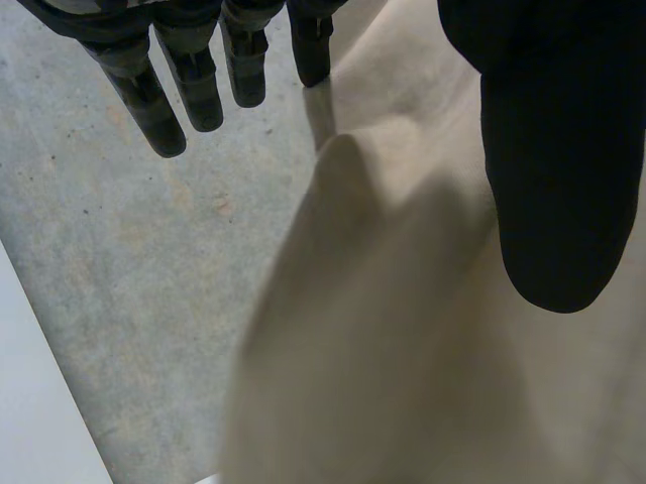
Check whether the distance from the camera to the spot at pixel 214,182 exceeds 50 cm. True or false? true
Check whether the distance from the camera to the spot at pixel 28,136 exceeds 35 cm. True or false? true
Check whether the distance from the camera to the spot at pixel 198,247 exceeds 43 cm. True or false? true
